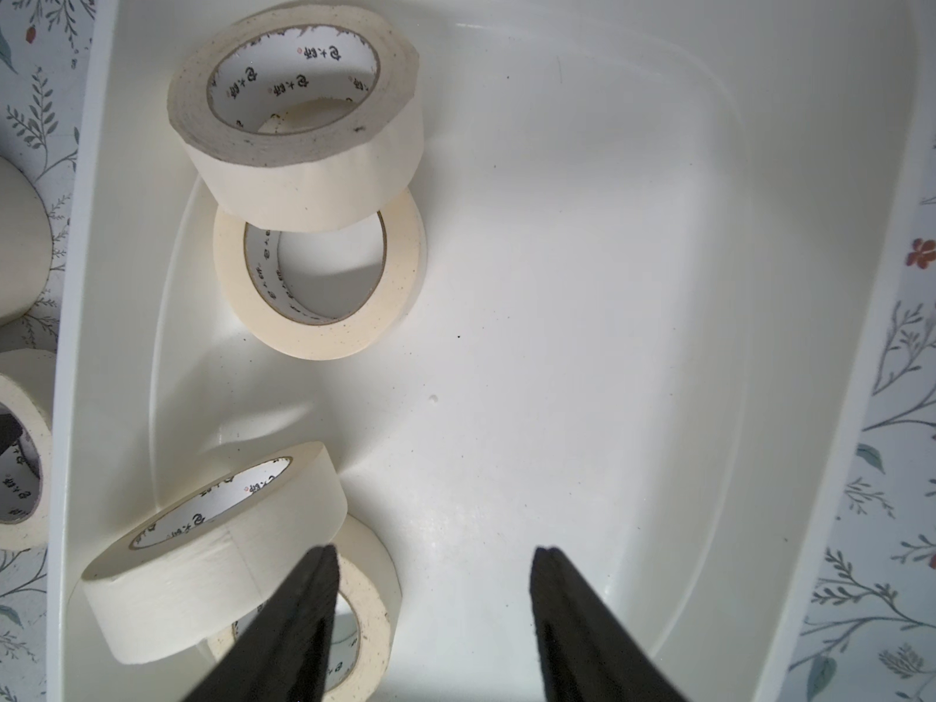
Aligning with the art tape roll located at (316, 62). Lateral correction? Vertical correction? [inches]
Left: 2.7 inches and up: 4.8 inches

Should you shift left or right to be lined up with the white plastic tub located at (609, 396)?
Right

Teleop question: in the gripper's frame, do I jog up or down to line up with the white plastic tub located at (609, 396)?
Down

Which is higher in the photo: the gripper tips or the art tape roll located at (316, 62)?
The art tape roll located at (316, 62)

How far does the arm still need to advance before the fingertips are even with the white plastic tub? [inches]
5.8 inches

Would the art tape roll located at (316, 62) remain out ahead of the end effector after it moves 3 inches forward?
Yes

